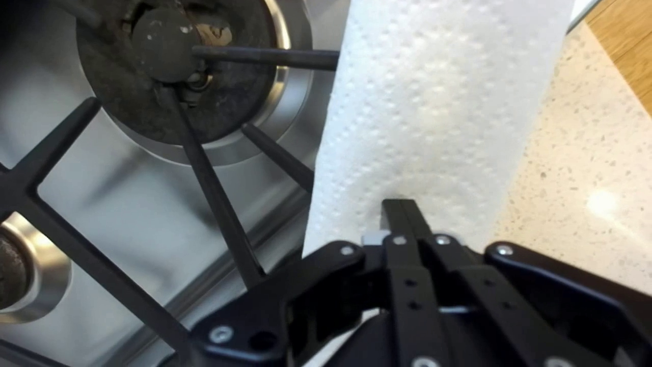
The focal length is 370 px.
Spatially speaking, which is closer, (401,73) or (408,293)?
(408,293)

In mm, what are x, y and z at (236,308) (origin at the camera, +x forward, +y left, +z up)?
(93, 23, -31)

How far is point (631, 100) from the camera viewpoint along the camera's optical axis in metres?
0.224

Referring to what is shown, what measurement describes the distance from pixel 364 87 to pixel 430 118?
3.0 cm

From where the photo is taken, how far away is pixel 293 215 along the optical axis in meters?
0.253

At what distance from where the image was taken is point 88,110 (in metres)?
0.194

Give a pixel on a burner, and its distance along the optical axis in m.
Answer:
(168, 46), 0.206 m

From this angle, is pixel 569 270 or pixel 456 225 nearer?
pixel 569 270

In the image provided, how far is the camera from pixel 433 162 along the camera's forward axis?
0.521 feet

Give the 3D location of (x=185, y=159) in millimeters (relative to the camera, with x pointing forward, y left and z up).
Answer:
(267, 102, 19)

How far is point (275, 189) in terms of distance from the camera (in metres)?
0.264

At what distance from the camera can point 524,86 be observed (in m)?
0.151

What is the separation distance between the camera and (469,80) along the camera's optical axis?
5.81 inches

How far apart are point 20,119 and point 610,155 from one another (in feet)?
1.349

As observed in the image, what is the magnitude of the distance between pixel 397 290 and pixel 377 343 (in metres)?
0.015

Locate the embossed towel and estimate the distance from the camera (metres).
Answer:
(438,97), 0.150 metres

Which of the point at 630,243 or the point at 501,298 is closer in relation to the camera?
the point at 501,298

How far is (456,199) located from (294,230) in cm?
11.8

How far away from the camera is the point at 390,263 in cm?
10.9
